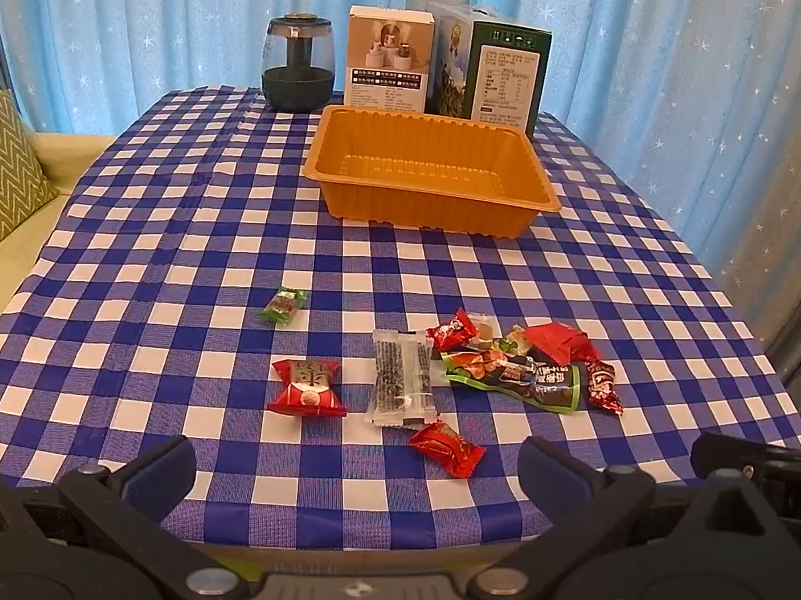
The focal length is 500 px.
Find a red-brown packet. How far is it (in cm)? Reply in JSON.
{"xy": [449, 335], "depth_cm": 40.3}
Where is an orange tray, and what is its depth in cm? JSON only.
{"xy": [379, 165], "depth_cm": 64.8}
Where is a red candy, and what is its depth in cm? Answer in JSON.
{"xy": [306, 395], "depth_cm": 33.1}
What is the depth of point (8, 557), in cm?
5.4
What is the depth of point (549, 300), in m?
0.473
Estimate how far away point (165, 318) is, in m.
0.414
